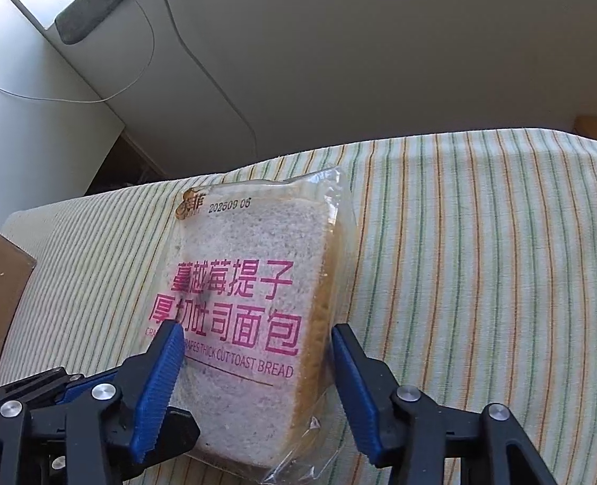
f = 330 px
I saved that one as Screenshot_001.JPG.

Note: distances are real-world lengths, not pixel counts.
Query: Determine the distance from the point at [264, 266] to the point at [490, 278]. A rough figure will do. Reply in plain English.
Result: distance from the point at [264, 266] to the point at [490, 278] is roughly 97 mm
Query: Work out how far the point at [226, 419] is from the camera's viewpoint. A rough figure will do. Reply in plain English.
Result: The camera is separated from the point at [226, 419] by 97 mm.
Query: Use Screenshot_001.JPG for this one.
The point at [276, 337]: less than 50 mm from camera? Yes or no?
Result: no
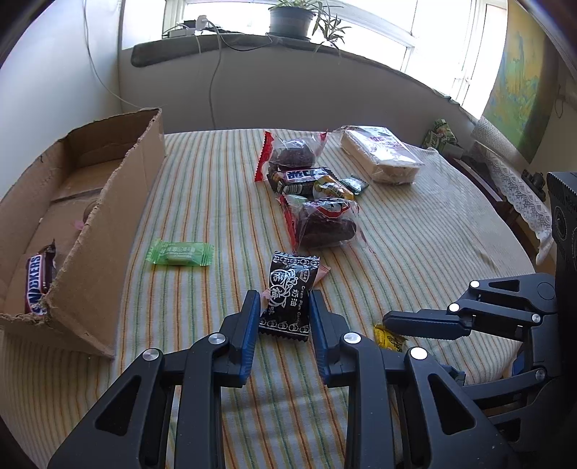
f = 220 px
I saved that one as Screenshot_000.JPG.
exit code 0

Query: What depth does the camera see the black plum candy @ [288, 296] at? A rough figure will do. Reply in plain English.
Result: The image puts the black plum candy @ [288, 296] at a depth of 120 mm.
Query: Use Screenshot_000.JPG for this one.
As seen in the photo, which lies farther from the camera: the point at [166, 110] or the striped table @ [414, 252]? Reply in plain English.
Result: Between the point at [166, 110] and the striped table @ [414, 252], the one lying at greater depth is the point at [166, 110].
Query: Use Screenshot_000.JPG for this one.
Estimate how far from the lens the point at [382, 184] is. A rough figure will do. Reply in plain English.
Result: The point at [382, 184] has a depth from the camera of 262 mm.
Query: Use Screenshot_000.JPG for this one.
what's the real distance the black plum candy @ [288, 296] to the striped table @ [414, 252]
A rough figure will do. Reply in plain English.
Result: The segment joining the black plum candy @ [288, 296] and the striped table @ [414, 252] has a length of 140 mm.
